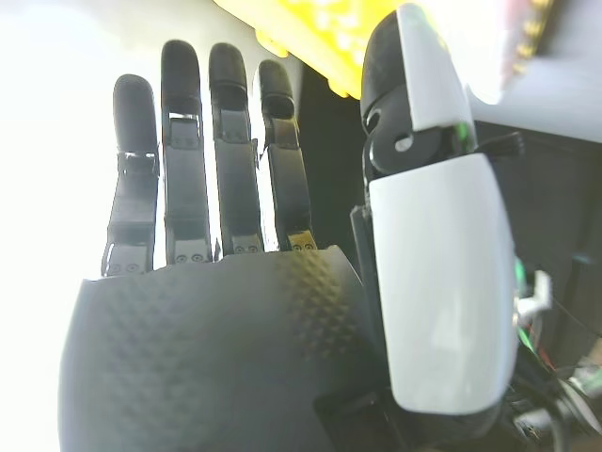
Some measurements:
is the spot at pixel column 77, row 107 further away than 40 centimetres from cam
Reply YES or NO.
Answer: NO
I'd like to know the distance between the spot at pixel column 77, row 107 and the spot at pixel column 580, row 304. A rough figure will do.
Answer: I get 108 centimetres.
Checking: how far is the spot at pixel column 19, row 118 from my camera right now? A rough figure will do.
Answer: 26 centimetres, roughly.
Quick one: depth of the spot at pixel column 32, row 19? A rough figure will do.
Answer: The spot at pixel column 32, row 19 sits about 25 centimetres away.
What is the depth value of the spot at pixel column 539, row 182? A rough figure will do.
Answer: 66 centimetres or so.
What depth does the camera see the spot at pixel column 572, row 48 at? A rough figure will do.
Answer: It's roughly 26 centimetres from the lens.
